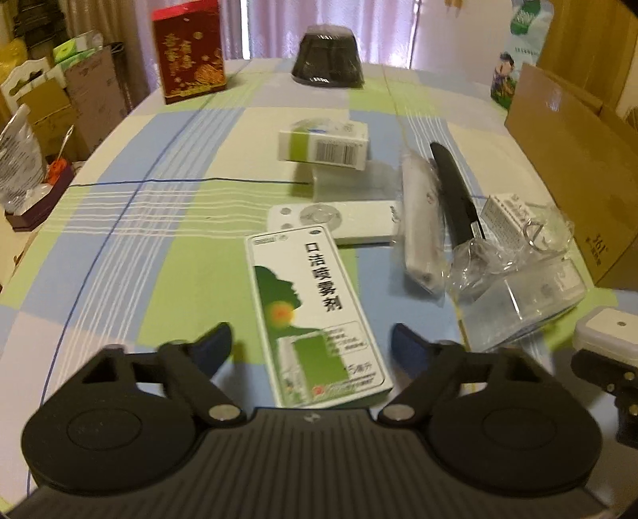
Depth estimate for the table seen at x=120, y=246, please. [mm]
roughly 216 mm
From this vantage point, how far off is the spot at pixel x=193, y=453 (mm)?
roughly 45 mm
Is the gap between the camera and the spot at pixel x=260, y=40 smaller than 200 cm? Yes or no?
yes
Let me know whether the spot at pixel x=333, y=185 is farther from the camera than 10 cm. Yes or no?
yes
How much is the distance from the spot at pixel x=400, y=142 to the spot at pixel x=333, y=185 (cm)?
roughly 14.9 cm
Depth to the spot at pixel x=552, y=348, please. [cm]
roughly 16.3 cm
